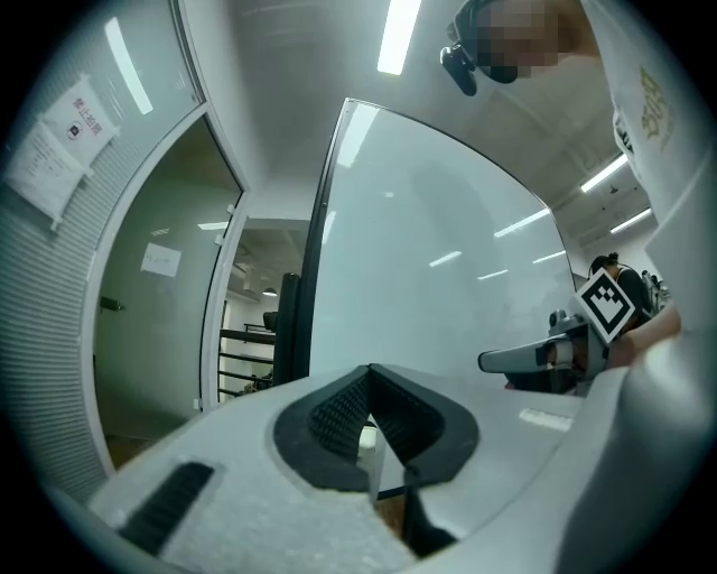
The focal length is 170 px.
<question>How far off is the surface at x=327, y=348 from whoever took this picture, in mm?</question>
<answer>189</answer>
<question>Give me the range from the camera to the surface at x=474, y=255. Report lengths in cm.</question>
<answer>29.1</answer>
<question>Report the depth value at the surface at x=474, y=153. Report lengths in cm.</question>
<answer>44.4</answer>
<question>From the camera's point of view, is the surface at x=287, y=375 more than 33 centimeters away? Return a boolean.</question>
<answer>False</answer>
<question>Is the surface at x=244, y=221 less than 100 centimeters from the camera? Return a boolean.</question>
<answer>False</answer>
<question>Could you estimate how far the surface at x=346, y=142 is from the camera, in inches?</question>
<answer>11.1</answer>
